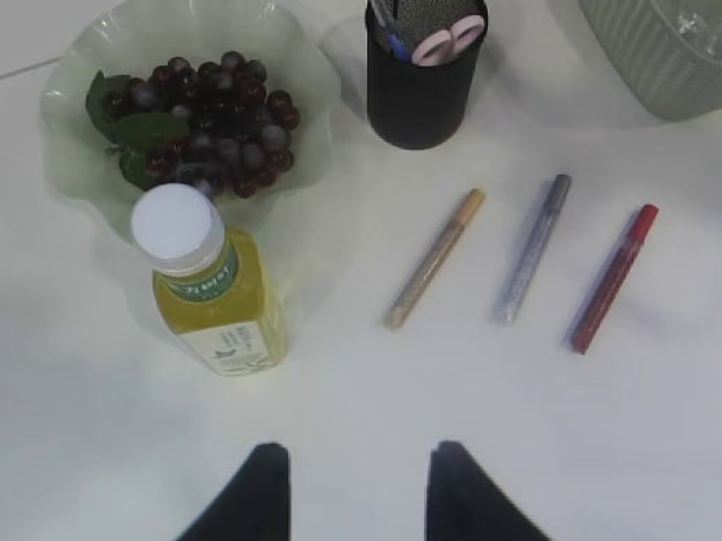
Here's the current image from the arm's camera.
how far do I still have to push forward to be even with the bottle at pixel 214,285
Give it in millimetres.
224 millimetres ahead.
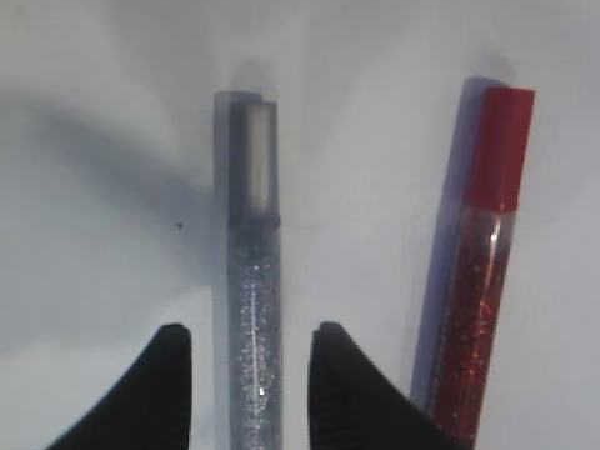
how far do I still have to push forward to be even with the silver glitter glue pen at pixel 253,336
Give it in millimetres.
40 millimetres ahead.
